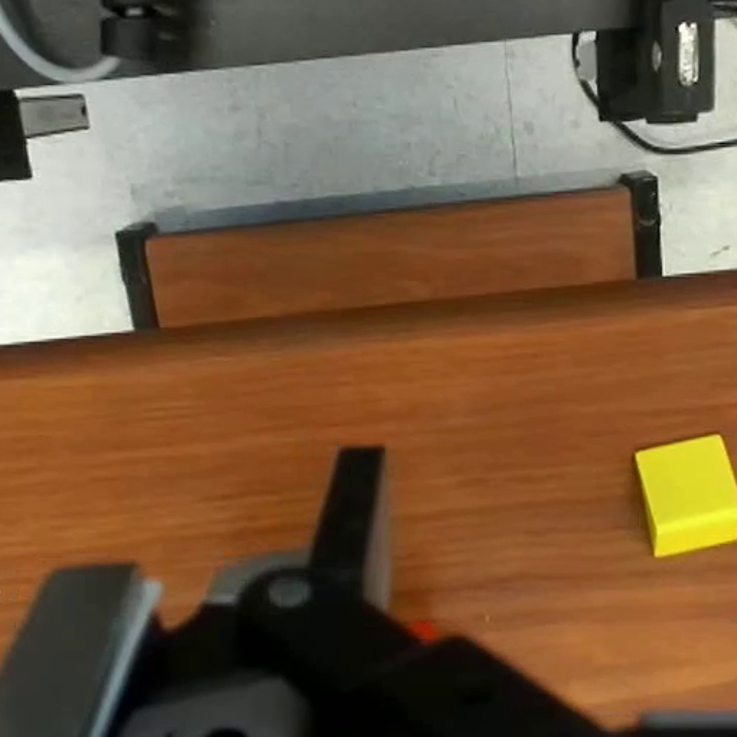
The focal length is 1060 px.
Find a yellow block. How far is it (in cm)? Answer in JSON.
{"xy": [690, 482], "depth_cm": 34.8}
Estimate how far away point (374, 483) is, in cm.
14.0
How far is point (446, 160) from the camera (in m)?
1.109
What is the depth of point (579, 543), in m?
0.358
